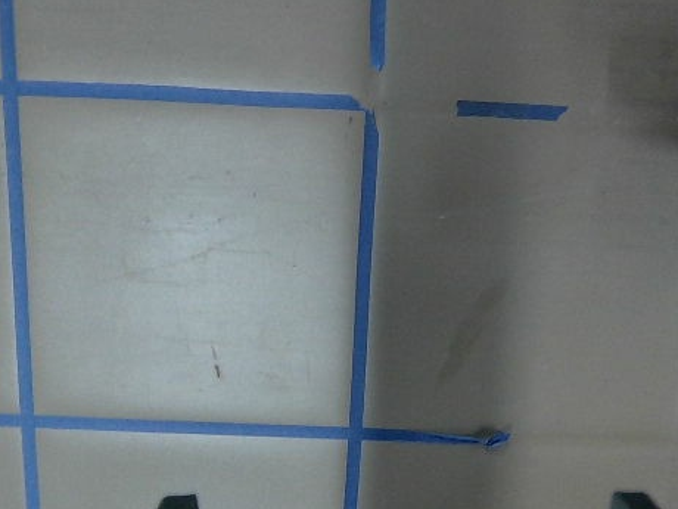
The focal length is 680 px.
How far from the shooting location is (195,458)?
0.513 metres

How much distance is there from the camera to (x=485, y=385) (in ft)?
1.626

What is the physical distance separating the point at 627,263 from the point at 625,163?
0.071m

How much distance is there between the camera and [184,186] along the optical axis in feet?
1.540

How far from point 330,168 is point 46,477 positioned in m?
0.316

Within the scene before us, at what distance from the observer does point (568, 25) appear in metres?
0.441

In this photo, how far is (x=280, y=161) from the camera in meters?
0.464

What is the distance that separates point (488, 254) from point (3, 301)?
1.128 ft

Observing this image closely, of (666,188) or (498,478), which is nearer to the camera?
(666,188)

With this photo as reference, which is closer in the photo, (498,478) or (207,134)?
(207,134)

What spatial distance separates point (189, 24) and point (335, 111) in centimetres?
11.0

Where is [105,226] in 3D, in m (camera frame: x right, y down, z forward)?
(-0.161, -0.019, 0.476)

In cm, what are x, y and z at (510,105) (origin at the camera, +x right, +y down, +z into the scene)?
(11.5, -10.0, 45.3)

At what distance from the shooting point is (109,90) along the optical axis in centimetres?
45.7

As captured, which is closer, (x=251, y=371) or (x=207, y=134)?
(x=207, y=134)

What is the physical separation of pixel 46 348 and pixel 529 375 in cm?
35.0

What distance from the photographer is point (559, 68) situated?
1.467 ft

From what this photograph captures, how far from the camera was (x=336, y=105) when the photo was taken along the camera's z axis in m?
0.455

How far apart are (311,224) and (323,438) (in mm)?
161

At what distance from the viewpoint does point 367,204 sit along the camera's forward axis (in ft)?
1.541

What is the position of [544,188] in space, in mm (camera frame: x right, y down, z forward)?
(141, -46, 464)
